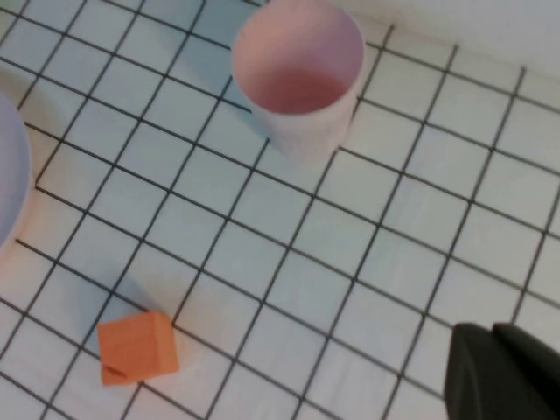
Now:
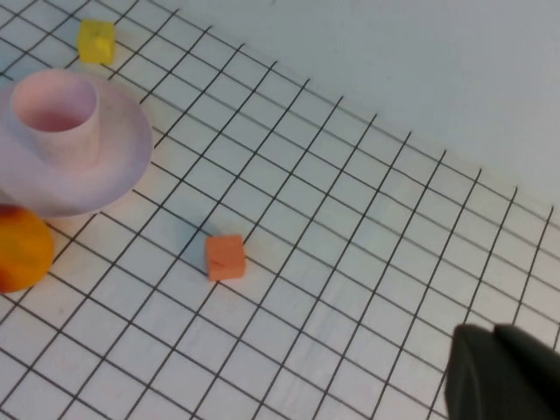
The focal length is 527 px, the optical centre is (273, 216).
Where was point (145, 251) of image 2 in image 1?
[36, 342]
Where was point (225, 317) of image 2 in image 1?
out of view
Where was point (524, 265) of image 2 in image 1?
out of view
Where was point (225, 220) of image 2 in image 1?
[151, 270]
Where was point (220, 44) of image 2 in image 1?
out of view
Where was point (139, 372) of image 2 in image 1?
out of view
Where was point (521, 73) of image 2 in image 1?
out of view
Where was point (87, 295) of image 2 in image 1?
out of view
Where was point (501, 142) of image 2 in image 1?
out of view
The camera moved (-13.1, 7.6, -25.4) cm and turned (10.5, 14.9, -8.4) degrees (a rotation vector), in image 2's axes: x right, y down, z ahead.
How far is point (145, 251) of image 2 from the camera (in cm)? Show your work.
In image 1: (36, 342)
Lens distortion: small
Corrected for the turn = (36, 342) rotated by (-10.5, -14.9, 8.4) degrees = (-209, 427)
Disparity in x = -209 - 145 = -354 px
Pixels from centre = -209 - 273 = -482 px
Depth = (focal length * move right - pixels from centre * move ahead) / disparity = (527 * (-13.1) - (-482) * (-25.4)) / (-354) = (-6903.7 - 12242.8) / (-354) = -19146.5 / (-354) = 54.1 cm
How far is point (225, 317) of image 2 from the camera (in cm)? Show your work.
In image 1: out of view, so can't triangulate
Depth by eye ~ 52.7 cm
